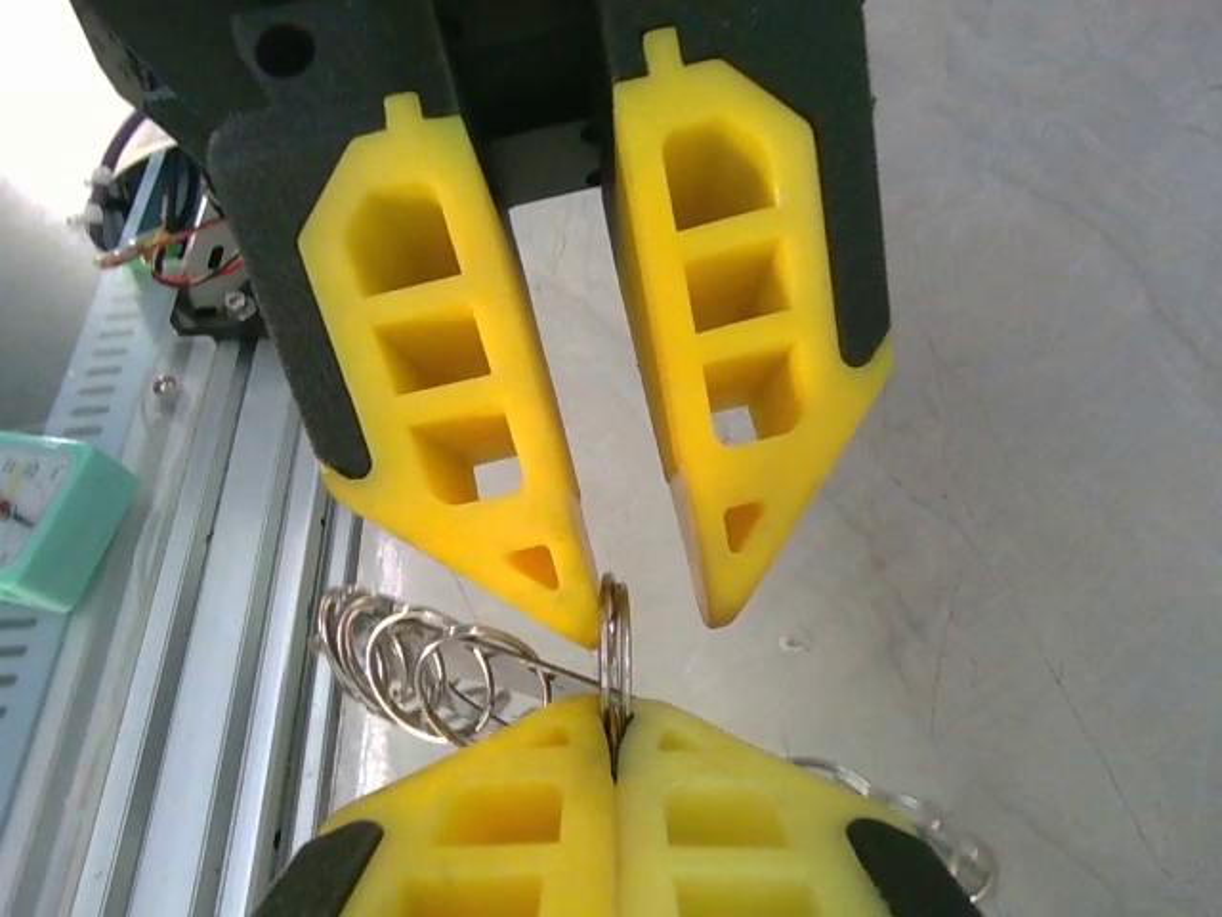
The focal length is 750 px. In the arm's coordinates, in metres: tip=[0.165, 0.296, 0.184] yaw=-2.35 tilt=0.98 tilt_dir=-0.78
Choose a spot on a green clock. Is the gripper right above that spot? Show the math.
Green clock: at (65, 495)
Going straight down, the gripper lands at: (612, 835)
Offset right in the picture ~ -0.203 m
Offset up in the picture ~ 0.113 m
Picture right, in the arm's axes = (cos(yaw), sin(yaw)) = (cos(-2.35), sin(-2.35)) = (-0.703, -0.711)
Picture up, in the arm's axes = (-sin(yaw), cos(yaw)) = (0.711, -0.703)
Move = offset right * picture right + offset up * picture up = -0.203 * (-0.703, -0.711) + 0.113 * (0.711, -0.703) = (0.223, 0.065) m
Goal = tip + move = (0.165, 0.296) + (0.223, 0.065) = (0.388, 0.361) m
Distance to move = sqrt(0.223**2 + 0.065**2) = 0.232 m
Lined up (within 0.02 m)? 0.232 >= 0.02, so no
